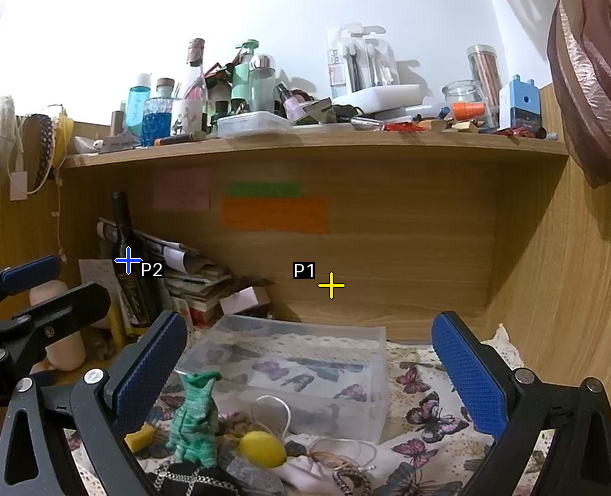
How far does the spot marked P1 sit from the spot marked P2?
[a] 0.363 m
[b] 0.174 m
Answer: a
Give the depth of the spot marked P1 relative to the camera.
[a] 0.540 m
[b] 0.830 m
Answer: a
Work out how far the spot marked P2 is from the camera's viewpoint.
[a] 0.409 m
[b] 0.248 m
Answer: a
